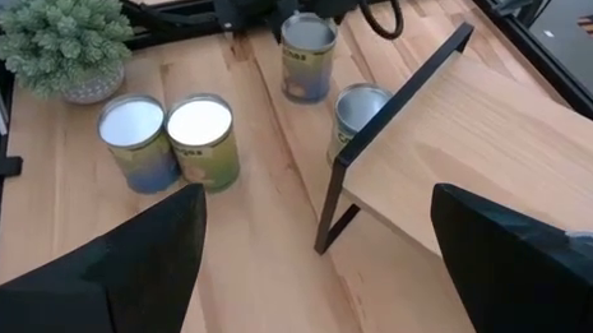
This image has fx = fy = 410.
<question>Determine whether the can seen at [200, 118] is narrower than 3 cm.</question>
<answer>No.</answer>
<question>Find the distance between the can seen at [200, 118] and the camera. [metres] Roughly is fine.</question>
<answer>0.42 m, roughly.</answer>
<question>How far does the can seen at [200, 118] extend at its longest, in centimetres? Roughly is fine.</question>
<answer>Best guess, 11 cm.</answer>
